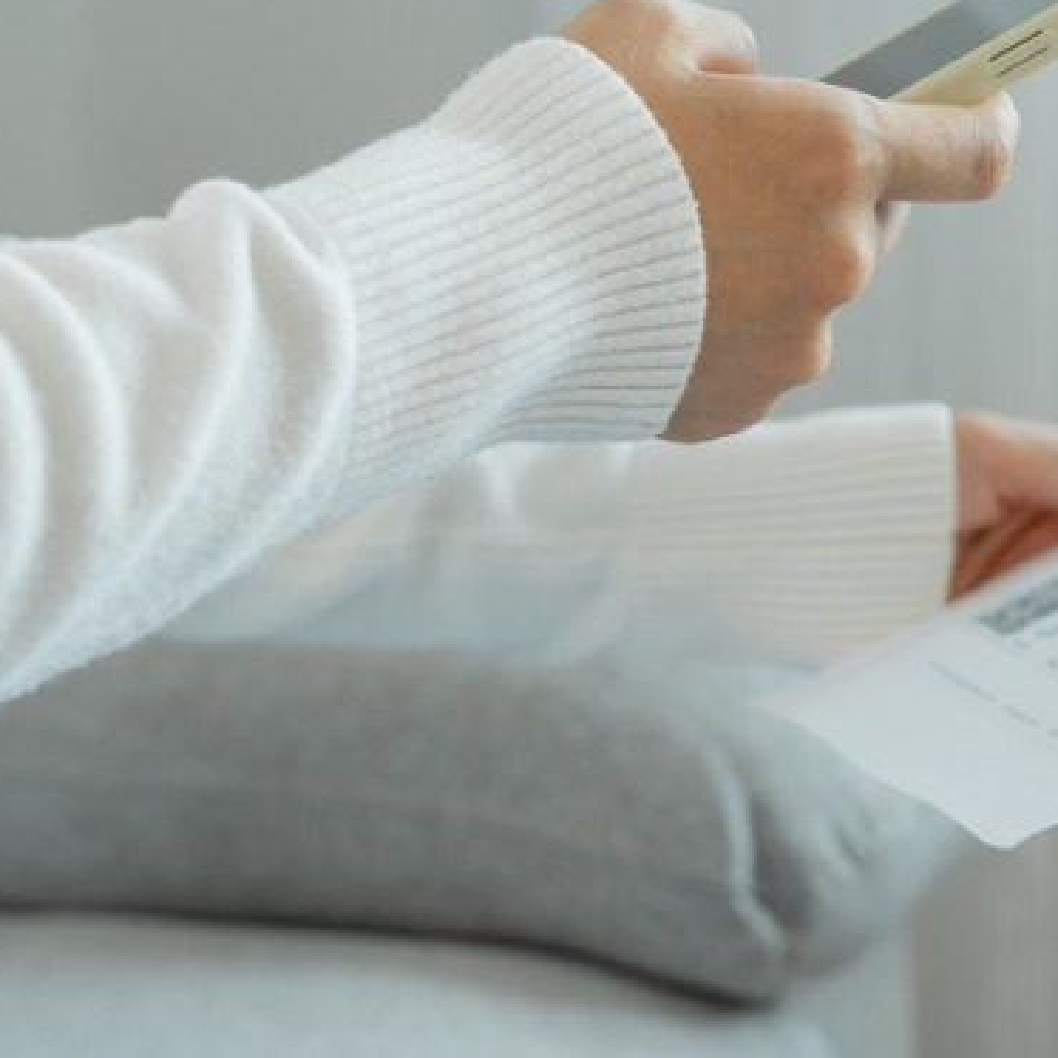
narrower than 4.7 in, the ribbed sweater cuff at (514,265)?
(1) No
(2) Yes
Answer: (2) Yes
Length of the straight line joining the smartphone at (1014,24) and the ribbed sweater cuff at (514,265)?
(1) 11.0 in
(2) 5.8 in
Answer: (2) 5.8 in
distance from camera to the ribbed sweater cuff at (514,265)?
(1) 19.3 in
(2) 30.0 in
Answer: (2) 30.0 in
